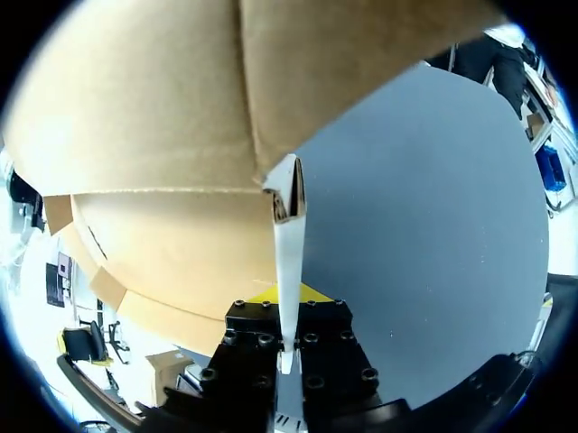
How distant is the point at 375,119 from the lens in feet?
0.79

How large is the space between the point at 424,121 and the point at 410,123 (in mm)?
29

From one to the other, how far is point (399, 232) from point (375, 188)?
6.1 cm

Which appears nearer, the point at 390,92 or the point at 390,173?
the point at 390,173

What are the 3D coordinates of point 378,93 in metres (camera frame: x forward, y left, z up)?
(0.255, -0.154, 0.215)

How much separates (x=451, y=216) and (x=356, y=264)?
133 mm

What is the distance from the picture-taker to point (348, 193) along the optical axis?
222 mm

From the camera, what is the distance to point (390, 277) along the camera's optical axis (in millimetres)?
177

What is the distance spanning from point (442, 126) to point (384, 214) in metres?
0.19

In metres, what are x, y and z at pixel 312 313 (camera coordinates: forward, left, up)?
(0.078, -0.010, -0.044)

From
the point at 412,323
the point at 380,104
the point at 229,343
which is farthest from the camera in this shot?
the point at 380,104

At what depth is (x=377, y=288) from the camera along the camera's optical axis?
178mm

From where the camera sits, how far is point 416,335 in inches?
5.67

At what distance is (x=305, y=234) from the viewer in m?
0.22

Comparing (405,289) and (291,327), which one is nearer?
(291,327)

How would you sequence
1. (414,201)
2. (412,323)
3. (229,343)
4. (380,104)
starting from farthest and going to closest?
(380,104)
(414,201)
(412,323)
(229,343)

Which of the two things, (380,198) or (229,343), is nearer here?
(229,343)

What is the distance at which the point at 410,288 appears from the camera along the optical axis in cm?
16.5

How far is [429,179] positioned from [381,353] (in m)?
0.21

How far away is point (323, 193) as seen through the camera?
233 millimetres

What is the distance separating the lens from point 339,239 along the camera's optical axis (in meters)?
0.21

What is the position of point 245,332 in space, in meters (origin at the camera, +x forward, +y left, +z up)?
(0.067, 0.019, -0.048)

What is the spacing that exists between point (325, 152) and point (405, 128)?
13.1 centimetres
